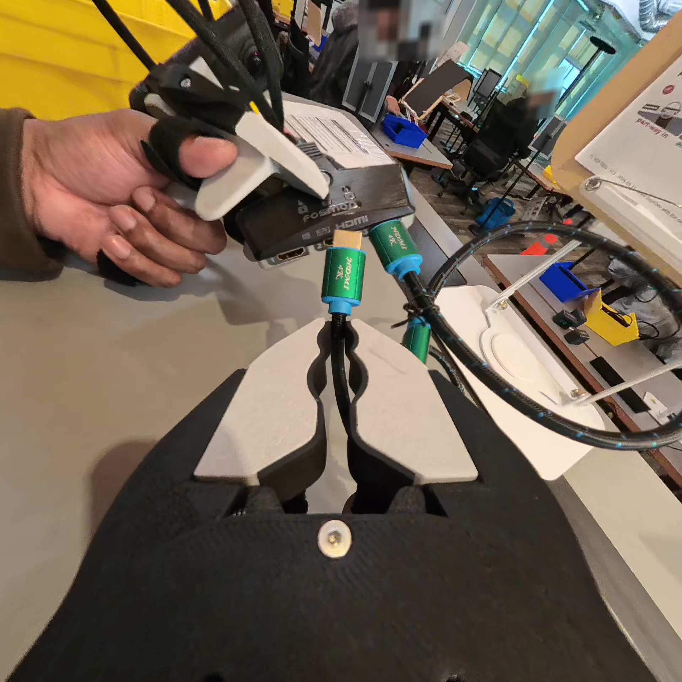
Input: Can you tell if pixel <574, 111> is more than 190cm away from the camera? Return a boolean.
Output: True
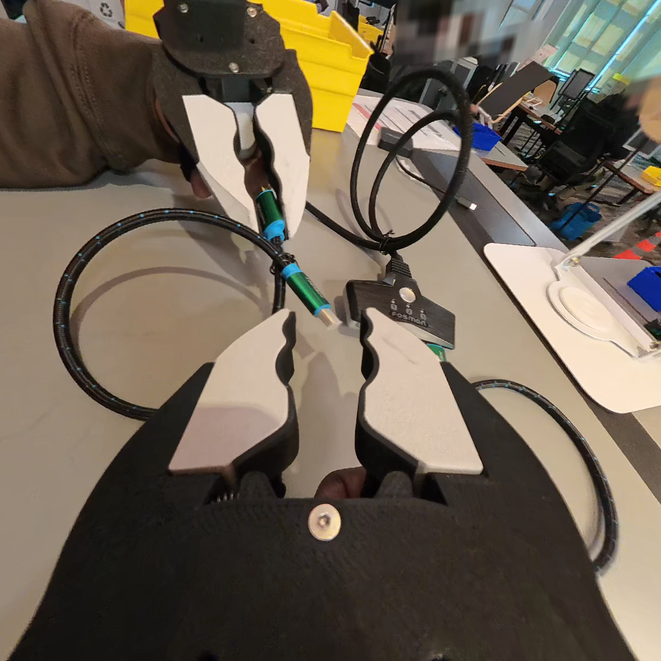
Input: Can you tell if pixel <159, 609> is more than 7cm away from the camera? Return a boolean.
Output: False
